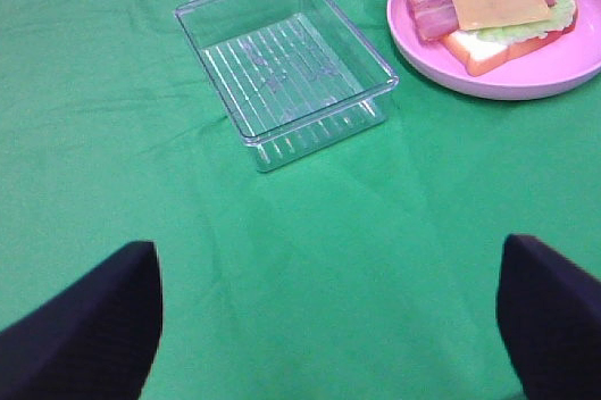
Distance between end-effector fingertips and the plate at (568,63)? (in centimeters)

44.7 cm

